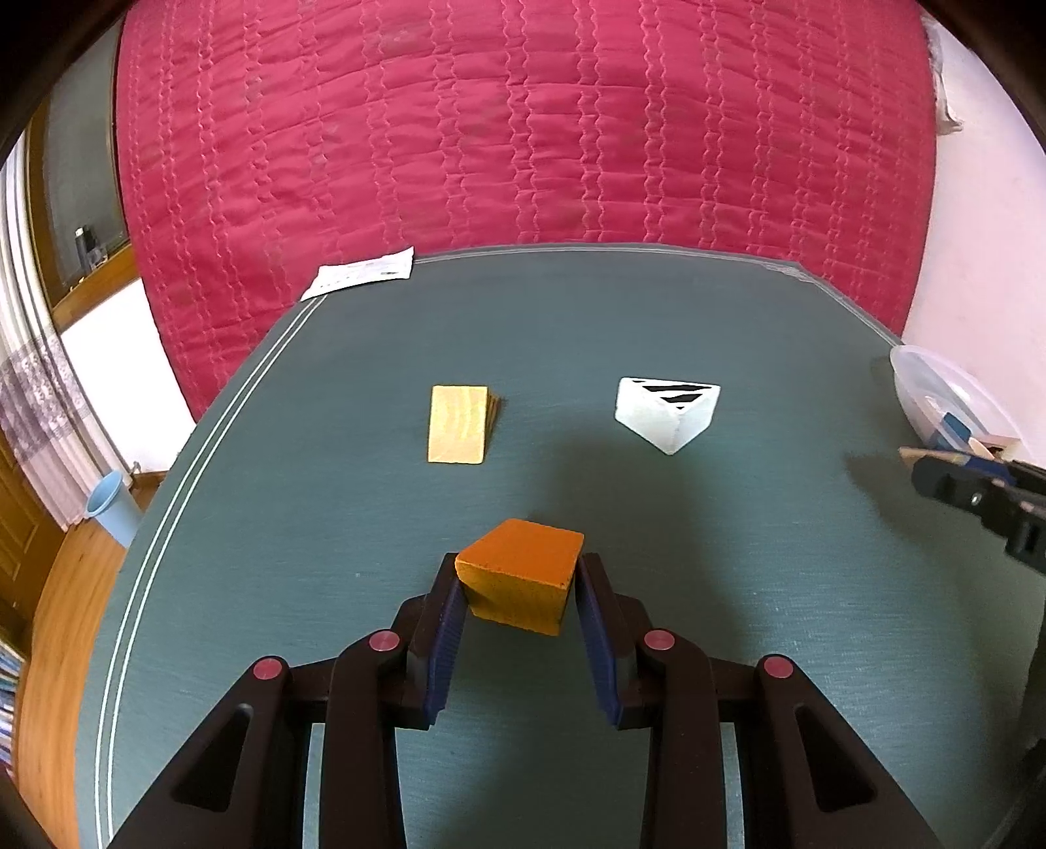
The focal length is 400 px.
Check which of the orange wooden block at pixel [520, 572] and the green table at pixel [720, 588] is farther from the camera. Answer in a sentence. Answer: As for the orange wooden block at pixel [520, 572] and the green table at pixel [720, 588], the farther away is the green table.
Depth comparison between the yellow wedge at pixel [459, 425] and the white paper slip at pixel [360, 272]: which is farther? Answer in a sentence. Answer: Between the yellow wedge at pixel [459, 425] and the white paper slip at pixel [360, 272], the more distant from the lens is the white paper slip.
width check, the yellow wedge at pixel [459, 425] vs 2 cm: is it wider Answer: yes
